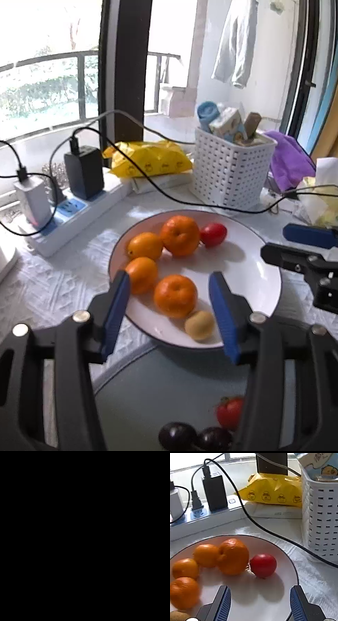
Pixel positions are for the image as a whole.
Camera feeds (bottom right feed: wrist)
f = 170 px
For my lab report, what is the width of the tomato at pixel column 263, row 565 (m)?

0.031 metres.

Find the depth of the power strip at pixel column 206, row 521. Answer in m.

0.310 metres.

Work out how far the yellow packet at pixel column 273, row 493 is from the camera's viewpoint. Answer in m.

0.295 metres.

